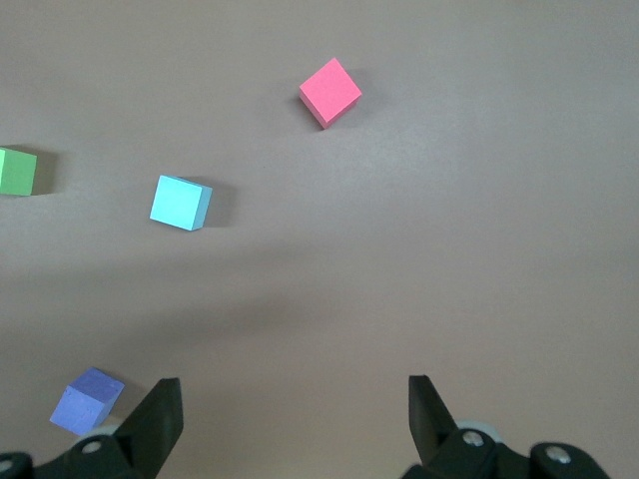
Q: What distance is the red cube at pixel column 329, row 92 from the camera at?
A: roughly 50.4 centimeters
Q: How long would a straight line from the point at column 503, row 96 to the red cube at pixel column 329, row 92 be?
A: roughly 26.2 centimeters
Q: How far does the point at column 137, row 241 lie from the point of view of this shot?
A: roughly 58.2 centimeters
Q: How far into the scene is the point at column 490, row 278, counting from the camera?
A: roughly 59.4 centimeters
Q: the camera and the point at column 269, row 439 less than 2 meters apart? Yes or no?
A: yes
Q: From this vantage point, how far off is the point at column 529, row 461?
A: roughly 10.0 centimeters
